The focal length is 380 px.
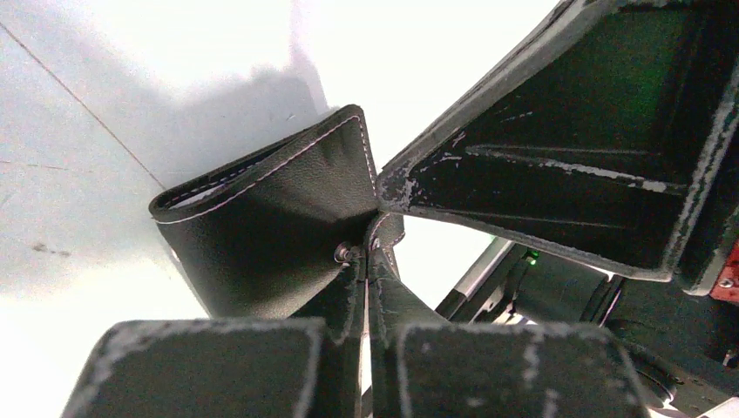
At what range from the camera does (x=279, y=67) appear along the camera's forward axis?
118 millimetres

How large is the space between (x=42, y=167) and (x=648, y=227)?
0.477 ft

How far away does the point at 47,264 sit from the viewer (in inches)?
3.67

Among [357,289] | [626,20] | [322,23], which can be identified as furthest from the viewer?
[322,23]

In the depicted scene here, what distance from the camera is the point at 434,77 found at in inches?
6.77

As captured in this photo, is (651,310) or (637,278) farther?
(651,310)

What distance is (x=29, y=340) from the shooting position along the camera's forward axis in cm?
9.6

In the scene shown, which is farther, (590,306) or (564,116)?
(590,306)

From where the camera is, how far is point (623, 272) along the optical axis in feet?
0.302

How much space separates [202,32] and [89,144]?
4.0 centimetres

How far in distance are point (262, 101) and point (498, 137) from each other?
0.236 ft

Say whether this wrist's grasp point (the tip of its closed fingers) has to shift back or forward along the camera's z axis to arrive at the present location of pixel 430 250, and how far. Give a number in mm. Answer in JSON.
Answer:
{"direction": "forward", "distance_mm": 77}

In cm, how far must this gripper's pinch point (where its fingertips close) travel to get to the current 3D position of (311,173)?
4.4

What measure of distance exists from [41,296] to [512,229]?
12.6 cm

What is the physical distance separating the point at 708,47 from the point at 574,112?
26 millimetres

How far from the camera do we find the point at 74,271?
98 millimetres

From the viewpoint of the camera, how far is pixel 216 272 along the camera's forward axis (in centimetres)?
10.9

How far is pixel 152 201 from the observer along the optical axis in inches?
4.07

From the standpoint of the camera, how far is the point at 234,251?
0.111 metres

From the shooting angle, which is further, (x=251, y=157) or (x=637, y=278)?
(x=251, y=157)

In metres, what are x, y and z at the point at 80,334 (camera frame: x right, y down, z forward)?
(-0.082, 0.035, 0.104)

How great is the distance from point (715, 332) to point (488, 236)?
142mm

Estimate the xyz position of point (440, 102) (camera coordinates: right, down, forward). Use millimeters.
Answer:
(33, -52, 181)

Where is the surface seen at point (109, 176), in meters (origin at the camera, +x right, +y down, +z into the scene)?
(-0.068, -0.009, 0.096)

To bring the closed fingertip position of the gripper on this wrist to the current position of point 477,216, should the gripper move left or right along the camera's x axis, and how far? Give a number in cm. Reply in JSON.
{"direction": "right", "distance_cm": 3.3}

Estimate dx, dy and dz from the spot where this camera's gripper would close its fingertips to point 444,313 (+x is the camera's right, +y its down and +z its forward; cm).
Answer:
(5.3, 5.5, 11.9)

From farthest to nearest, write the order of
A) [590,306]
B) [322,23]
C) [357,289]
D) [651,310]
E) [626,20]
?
[590,306] → [651,310] → [322,23] → [357,289] → [626,20]
